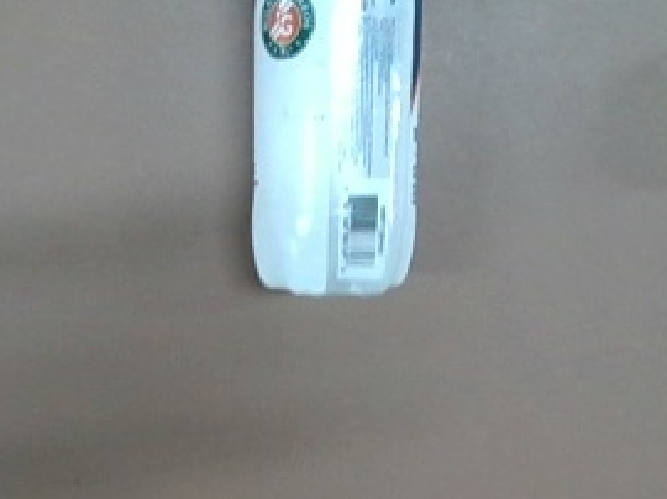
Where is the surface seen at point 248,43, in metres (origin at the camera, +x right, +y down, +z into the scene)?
(-0.041, -0.097, 0.472)

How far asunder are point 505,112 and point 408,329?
0.383ft

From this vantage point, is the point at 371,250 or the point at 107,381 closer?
the point at 371,250

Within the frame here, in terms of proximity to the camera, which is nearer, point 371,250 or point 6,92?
point 371,250

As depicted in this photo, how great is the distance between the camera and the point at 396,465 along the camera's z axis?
0.506 metres

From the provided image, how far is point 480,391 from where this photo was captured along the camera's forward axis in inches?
19.76

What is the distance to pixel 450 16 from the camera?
47.5 cm

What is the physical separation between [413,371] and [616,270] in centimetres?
11.5

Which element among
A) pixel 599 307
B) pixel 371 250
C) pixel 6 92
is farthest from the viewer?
pixel 599 307

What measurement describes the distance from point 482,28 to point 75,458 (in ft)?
0.984

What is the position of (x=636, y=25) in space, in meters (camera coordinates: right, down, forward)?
(0.143, -0.104, 0.478)

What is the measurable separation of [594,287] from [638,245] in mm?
30

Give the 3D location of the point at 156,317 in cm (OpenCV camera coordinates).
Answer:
(-9.1, 3.5, 48.8)

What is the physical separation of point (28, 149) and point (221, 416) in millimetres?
165

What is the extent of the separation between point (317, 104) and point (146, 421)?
0.193m

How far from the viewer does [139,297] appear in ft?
1.595

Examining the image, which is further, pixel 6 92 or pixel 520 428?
pixel 520 428

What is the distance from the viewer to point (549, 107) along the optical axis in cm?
48.2

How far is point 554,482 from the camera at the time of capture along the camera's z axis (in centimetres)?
51.2

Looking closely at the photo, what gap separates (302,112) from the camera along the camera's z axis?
1.377 ft

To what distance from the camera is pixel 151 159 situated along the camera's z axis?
47.7 cm

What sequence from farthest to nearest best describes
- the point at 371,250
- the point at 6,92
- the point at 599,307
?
the point at 599,307 → the point at 6,92 → the point at 371,250

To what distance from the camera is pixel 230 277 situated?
0.487 m
